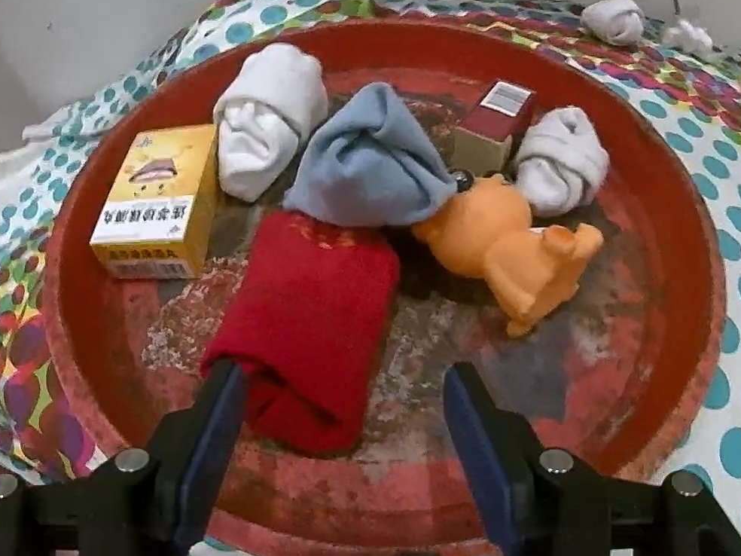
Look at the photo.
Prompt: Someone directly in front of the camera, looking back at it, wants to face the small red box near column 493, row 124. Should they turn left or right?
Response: left

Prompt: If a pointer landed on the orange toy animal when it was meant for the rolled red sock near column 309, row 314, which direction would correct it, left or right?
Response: left

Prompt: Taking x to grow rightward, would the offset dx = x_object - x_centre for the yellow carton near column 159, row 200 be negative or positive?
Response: negative

